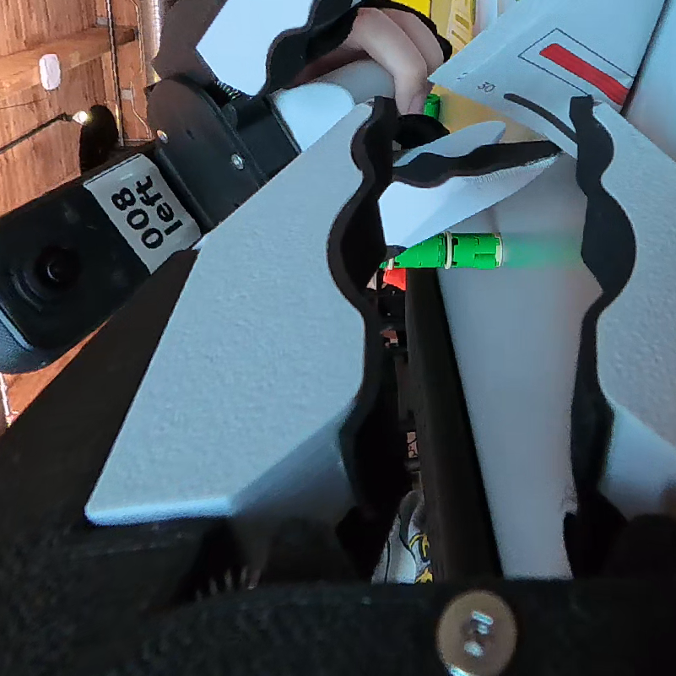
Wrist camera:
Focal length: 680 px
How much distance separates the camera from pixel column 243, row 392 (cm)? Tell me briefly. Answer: About 8.1 cm from the camera.
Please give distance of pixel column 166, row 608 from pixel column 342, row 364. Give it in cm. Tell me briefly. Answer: They're about 2.7 cm apart.
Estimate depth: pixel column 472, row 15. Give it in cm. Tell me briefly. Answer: 34.5 cm, roughly.
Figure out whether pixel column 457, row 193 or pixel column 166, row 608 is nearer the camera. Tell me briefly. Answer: Pixel column 166, row 608, I think.
